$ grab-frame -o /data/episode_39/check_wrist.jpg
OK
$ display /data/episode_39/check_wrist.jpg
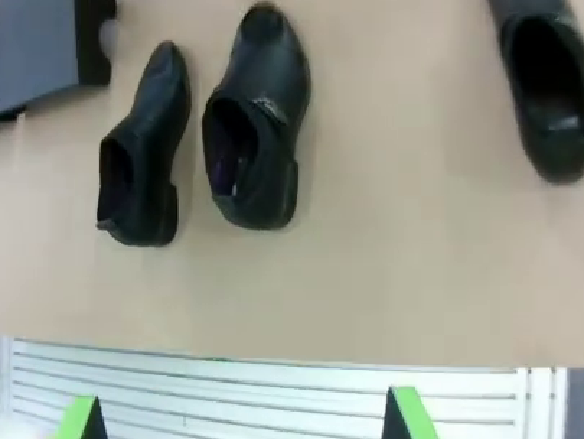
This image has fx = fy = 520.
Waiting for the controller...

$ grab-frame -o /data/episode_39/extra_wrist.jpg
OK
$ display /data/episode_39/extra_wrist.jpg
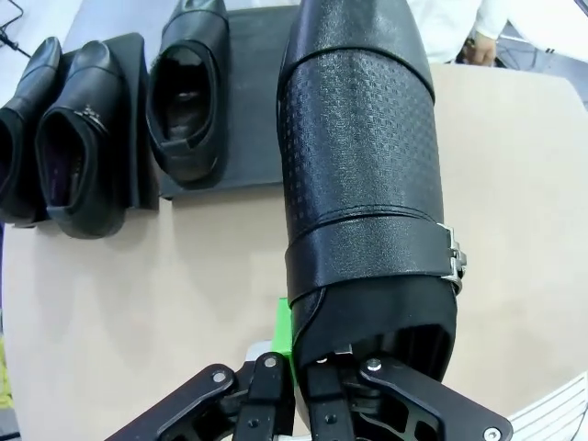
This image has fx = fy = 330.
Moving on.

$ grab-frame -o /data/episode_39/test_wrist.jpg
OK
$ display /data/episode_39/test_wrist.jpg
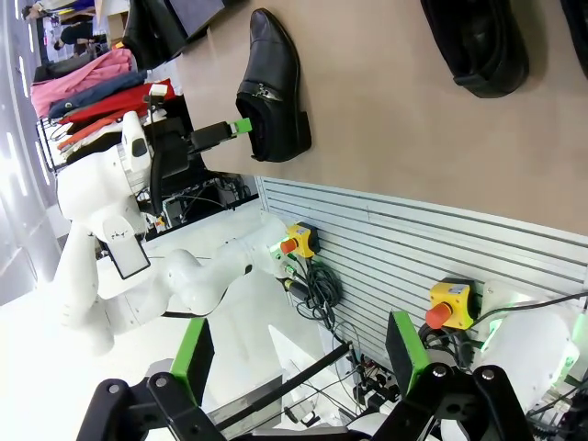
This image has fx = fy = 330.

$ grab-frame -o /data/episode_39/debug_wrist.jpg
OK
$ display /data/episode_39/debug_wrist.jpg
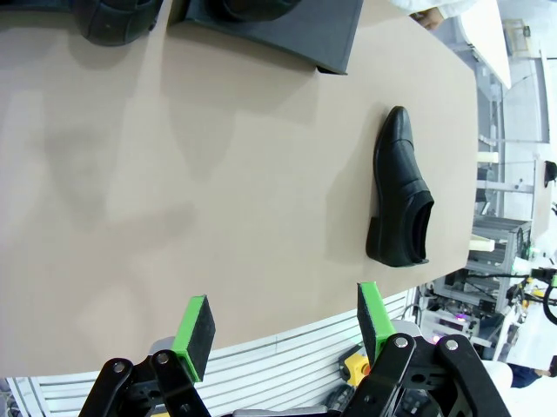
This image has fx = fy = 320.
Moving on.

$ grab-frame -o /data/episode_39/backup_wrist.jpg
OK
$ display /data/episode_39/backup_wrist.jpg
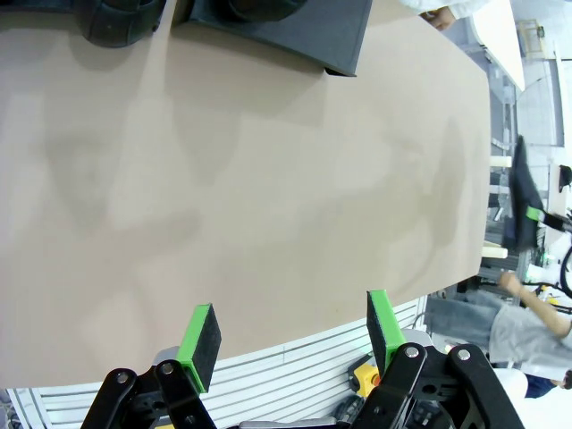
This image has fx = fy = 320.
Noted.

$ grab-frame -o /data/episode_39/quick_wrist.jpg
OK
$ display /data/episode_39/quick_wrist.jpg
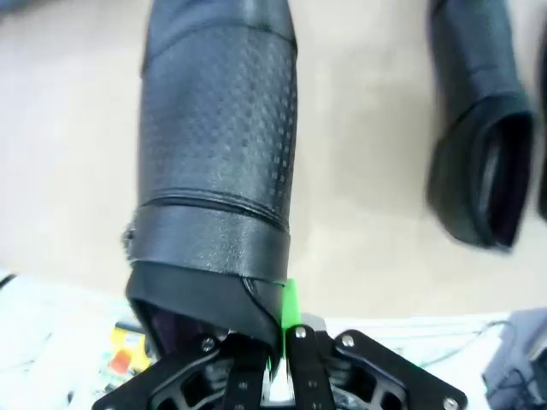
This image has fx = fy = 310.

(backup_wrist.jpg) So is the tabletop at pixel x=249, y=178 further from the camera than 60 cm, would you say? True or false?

False

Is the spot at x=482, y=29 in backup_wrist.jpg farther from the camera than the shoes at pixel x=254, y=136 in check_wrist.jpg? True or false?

True

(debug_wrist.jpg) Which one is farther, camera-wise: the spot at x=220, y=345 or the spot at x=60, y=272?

spot at x=220, y=345

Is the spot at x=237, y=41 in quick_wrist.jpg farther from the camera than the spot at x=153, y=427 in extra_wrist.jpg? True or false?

True

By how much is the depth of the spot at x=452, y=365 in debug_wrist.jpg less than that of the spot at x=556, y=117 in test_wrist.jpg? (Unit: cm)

15.6

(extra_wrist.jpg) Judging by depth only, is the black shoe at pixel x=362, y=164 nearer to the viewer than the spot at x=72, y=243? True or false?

True

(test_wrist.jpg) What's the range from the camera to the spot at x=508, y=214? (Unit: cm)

32.6

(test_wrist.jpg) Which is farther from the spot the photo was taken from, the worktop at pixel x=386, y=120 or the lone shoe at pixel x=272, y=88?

lone shoe

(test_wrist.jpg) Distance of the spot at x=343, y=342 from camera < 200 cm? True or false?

True

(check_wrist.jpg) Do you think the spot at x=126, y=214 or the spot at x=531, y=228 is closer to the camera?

spot at x=531, y=228

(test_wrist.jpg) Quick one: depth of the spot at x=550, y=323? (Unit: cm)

40.2

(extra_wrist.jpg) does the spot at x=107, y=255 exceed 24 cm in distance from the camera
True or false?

True

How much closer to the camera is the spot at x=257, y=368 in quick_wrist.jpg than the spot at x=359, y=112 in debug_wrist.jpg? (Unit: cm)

38.9

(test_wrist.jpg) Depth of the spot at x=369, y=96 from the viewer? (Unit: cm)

42.7

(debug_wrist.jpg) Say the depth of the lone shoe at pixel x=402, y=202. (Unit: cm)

45.9

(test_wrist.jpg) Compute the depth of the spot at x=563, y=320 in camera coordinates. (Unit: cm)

39.1

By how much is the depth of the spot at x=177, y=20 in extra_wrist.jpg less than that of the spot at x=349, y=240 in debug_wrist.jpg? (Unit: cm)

16.5

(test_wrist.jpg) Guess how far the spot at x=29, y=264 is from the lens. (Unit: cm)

348.0

